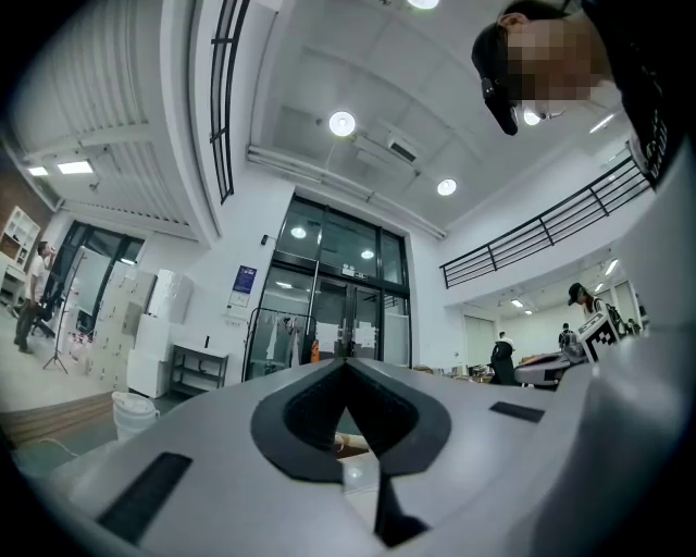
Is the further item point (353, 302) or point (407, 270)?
point (407, 270)

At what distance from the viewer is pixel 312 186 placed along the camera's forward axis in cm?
366.1

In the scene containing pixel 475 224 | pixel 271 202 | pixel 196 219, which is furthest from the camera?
pixel 475 224

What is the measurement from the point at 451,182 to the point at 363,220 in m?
2.500

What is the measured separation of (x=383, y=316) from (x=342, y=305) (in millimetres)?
1022

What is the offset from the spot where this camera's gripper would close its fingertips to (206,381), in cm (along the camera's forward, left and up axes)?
(149.8, 186.7, -134.0)

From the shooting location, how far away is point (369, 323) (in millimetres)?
3408

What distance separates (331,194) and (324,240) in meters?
1.249

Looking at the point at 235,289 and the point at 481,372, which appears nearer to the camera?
the point at 235,289

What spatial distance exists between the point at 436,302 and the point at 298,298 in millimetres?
3551

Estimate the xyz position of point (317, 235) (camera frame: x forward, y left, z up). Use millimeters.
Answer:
(3650, 605, 989)

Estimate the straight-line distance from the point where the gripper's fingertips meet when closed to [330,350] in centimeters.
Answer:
304.4

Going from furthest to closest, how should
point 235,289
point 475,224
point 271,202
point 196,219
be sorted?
point 475,224 → point 271,202 → point 235,289 → point 196,219

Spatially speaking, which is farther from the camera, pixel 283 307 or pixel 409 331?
pixel 409 331

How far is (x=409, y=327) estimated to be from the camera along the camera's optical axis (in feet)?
12.508

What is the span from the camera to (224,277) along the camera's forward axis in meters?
2.253

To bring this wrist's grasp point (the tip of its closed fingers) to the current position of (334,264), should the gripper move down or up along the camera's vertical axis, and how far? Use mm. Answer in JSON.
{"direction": "up", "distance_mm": 357}

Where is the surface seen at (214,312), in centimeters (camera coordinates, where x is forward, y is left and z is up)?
(202.9, 189.5, -50.3)

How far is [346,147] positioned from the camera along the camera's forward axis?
345.6 centimetres

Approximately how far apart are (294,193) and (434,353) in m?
5.216

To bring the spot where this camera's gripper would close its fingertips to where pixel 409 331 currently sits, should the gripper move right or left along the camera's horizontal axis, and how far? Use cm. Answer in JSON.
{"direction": "right", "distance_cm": 161.8}

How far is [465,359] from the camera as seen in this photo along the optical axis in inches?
156.95

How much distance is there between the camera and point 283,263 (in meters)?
3.022

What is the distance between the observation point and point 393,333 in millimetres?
3625

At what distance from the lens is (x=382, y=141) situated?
297.5 cm

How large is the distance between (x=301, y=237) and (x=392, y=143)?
2.690 meters

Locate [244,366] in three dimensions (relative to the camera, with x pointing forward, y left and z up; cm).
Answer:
(199.6, 143.5, -126.7)
